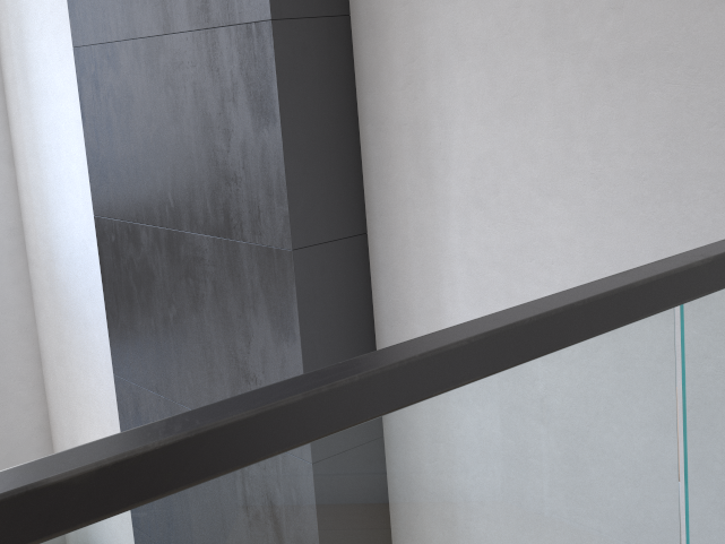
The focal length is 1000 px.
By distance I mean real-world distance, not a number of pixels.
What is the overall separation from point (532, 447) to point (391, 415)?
23cm

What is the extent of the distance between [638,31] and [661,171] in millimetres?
349

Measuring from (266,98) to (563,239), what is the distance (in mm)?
1056

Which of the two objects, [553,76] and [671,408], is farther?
[553,76]

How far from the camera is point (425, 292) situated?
327 centimetres

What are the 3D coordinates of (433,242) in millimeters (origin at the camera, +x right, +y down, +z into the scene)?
(225, -94, 3192)

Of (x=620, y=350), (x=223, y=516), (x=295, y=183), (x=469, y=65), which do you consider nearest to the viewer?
(x=223, y=516)

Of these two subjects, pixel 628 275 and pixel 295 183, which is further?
pixel 295 183

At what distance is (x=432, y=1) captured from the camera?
2.98 meters

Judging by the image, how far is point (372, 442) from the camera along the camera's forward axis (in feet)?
3.37

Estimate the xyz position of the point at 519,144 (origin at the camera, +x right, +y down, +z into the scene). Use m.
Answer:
(0.44, -0.36, 2.84)

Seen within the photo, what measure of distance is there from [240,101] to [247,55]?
0.16 meters

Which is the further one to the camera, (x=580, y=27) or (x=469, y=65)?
(x=469, y=65)

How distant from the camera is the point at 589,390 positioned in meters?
1.25

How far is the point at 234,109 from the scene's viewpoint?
334cm

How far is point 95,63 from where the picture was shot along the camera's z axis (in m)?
4.08

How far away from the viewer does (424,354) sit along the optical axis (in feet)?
3.38

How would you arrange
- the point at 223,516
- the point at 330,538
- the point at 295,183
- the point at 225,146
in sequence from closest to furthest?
the point at 223,516, the point at 330,538, the point at 295,183, the point at 225,146

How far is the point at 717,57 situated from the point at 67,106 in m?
3.69

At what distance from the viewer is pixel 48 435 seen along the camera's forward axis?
20.4ft

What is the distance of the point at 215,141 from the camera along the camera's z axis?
3.47 meters

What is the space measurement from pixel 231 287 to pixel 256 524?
105 inches

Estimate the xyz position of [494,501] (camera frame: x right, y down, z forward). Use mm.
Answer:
(149, 260, 1160)
